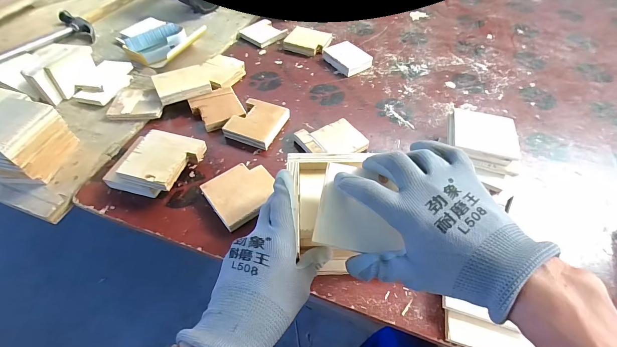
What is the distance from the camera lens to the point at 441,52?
0.657 m

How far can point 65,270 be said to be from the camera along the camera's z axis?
972mm

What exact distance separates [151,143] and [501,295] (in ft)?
1.470

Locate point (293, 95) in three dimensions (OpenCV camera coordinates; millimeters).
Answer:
(-30, -154, 563)

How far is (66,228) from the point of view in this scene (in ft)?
3.242

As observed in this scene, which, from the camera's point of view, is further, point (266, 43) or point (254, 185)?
point (266, 43)

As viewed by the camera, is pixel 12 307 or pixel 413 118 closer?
pixel 413 118

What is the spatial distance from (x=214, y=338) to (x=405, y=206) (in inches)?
7.07

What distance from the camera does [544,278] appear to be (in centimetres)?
18.6

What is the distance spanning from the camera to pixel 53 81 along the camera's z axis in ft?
1.663

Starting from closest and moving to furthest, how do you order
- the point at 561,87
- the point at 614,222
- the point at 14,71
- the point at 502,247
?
the point at 502,247, the point at 614,222, the point at 14,71, the point at 561,87

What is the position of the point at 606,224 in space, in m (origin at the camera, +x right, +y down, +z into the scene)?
(0.422, 0.073, 0.406)

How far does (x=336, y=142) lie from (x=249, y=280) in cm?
27.8

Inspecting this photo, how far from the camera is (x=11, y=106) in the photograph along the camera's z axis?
1.317ft

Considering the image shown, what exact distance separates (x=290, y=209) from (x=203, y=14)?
688mm

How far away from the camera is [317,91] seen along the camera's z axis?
570mm

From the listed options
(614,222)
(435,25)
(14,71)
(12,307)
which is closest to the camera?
(614,222)

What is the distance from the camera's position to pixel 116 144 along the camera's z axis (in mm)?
473

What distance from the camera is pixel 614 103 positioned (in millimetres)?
557

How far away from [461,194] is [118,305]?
3.888 feet

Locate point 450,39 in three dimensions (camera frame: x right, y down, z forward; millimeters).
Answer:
(344, -325, 694)

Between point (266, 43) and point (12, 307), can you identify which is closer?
point (266, 43)

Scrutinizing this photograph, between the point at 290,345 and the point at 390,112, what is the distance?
0.719 m
